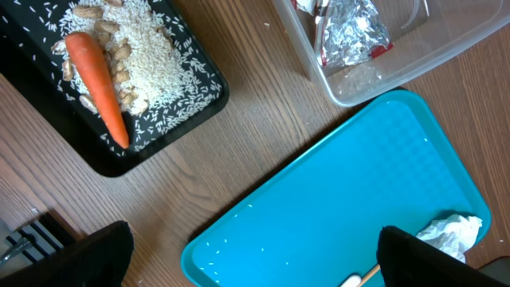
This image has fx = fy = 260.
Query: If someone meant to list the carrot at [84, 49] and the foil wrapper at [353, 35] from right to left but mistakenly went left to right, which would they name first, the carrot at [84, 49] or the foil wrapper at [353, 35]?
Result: The carrot.
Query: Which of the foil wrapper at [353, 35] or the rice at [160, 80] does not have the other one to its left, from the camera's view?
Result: The rice.
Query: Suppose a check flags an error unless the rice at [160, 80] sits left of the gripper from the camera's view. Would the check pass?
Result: Yes.
